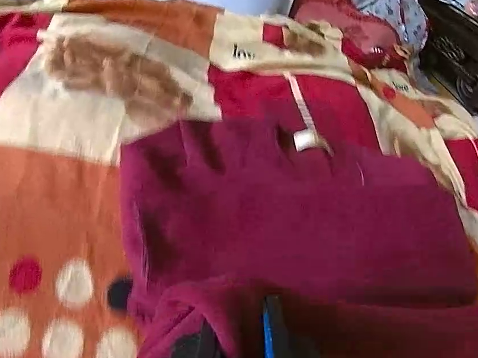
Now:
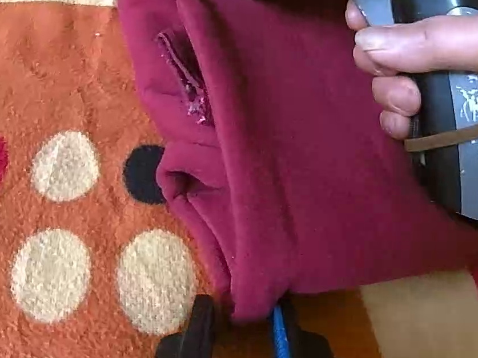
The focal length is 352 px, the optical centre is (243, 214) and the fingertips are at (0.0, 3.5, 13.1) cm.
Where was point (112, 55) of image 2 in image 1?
[108, 204]
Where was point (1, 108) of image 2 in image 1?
[36, 234]
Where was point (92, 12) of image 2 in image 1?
[95, 168]
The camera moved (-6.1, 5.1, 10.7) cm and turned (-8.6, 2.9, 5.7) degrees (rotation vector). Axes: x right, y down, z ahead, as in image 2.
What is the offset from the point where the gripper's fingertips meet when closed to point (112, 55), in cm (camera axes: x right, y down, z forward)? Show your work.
In image 1: (108, 204)
Lens distortion: too large to triangulate
Estimated depth: about 17.4 cm
Right of the camera: about -7.4 cm
Down from the camera: about -9.0 cm
Offset = (right, down, depth) - fingertips = (-7.4, -9.0, 17.4) - (0.0, 3.5, 13.1) = (-7.4, -12.5, 4.3) cm
Between the fingers? no
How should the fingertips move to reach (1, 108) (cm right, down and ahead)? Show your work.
In image 1: (36, 234)
Lens distortion: too large to triangulate
Estimated depth: about 13.7 cm
Right of the camera: about -11.9 cm
Down from the camera: about -5.2 cm
Offset = (right, down, depth) - fingertips = (-11.9, -5.2, 13.7) - (0.0, 3.5, 13.1) = (-11.9, -8.7, 0.6) cm
Between the fingers? no
